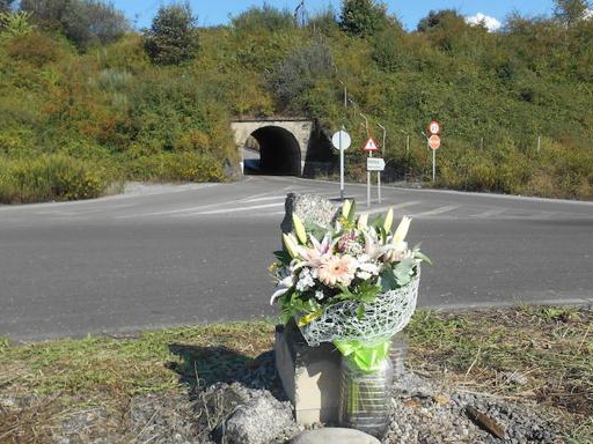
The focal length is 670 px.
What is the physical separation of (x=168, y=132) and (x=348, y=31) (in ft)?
64.9

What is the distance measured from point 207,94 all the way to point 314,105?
6.00 metres

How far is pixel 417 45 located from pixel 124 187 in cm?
2562

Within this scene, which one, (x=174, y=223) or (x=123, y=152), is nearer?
(x=174, y=223)

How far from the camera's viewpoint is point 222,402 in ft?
11.9

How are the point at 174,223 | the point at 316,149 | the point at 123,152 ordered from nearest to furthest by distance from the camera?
1. the point at 174,223
2. the point at 123,152
3. the point at 316,149

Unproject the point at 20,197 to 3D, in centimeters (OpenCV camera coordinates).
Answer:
(-855, -77, 2118)

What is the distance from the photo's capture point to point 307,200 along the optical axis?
405cm

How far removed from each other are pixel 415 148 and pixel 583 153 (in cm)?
764

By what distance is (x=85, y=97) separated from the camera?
34958 millimetres

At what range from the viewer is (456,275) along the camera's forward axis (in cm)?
847

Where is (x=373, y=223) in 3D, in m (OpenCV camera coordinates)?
(0.42, 0.01, 3.68)

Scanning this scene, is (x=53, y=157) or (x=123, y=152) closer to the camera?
(x=53, y=157)

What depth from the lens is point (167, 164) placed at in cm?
3000

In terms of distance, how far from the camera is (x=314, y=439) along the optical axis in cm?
299

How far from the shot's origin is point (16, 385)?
4.08 m

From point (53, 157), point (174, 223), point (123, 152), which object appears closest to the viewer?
point (174, 223)

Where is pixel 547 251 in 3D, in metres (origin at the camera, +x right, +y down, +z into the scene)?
(4.00, 0.47, 10.60)

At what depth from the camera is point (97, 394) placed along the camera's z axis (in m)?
3.93

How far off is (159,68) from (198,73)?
2.76 meters

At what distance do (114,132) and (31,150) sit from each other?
14.3ft

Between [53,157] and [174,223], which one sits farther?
[53,157]

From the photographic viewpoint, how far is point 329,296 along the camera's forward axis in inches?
130
